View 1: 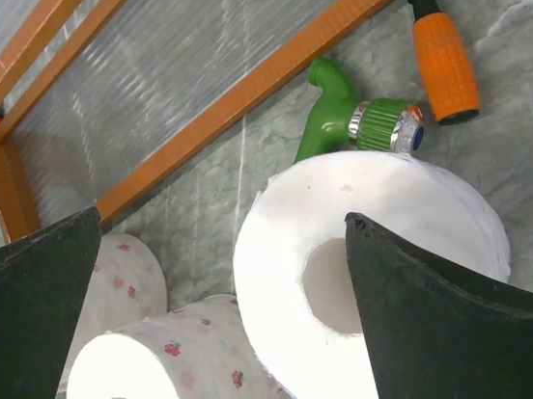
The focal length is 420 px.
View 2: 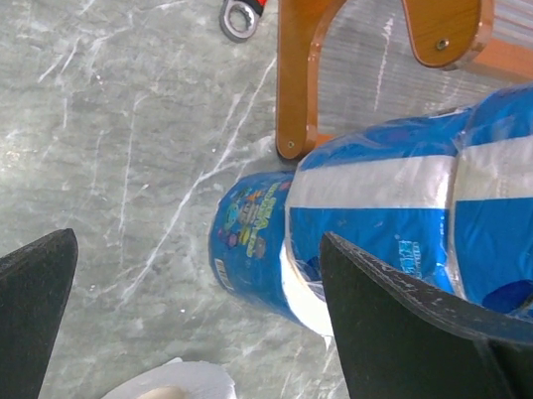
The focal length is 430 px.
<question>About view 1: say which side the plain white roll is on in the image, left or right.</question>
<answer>right</answer>
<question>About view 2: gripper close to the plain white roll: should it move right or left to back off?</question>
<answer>right</answer>
